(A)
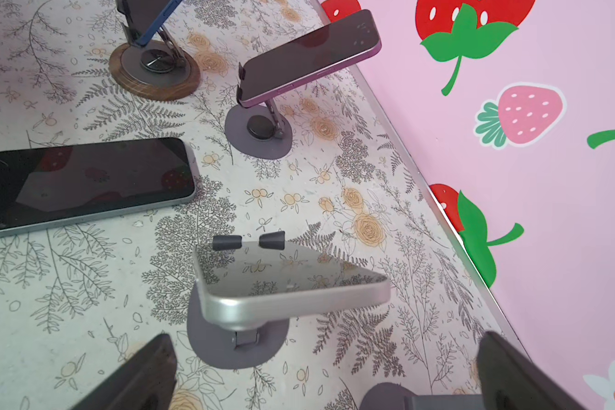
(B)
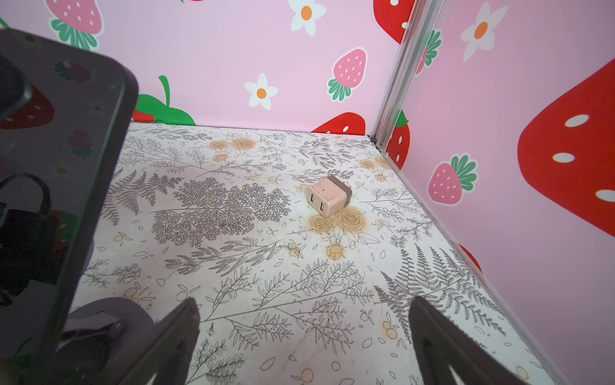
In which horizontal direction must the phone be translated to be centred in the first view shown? Right
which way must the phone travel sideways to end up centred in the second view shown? Right
